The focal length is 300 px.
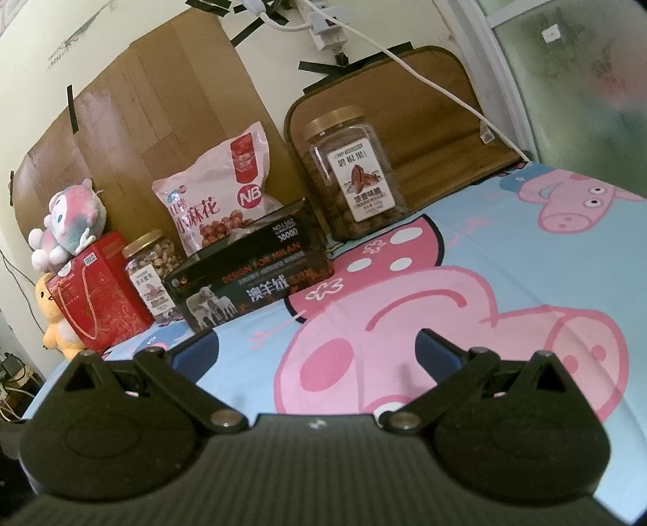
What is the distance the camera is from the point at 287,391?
0.647 ft

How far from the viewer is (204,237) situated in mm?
488

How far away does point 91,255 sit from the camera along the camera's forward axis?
440 millimetres

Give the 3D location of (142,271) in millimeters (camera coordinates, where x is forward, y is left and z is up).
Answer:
(460, 297, -20)

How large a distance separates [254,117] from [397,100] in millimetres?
260

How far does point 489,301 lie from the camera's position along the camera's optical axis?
0.179m

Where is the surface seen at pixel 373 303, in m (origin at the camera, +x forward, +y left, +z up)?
(0.248, -0.048, -0.037)

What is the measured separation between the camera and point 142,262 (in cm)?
46.4

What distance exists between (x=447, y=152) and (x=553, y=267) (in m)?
0.393

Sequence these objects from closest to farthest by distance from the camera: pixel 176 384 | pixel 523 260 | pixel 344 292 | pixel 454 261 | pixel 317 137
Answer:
pixel 176 384, pixel 523 260, pixel 454 261, pixel 344 292, pixel 317 137

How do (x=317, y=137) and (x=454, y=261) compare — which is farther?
(x=317, y=137)

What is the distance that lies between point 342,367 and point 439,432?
0.152 meters

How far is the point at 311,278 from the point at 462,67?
50.3 cm

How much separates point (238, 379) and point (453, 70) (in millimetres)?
608

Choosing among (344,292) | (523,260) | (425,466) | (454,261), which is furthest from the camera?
(344,292)

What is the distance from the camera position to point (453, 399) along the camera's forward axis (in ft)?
0.199

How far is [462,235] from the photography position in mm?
272

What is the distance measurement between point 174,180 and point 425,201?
0.430m

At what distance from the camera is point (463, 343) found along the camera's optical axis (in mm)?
162

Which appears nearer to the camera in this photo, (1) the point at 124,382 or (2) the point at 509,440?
(2) the point at 509,440

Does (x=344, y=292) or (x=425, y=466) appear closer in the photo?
(x=425, y=466)

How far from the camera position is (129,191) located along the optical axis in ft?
1.752

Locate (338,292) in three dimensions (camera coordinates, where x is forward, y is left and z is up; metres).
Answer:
(0.292, -0.023, -0.032)
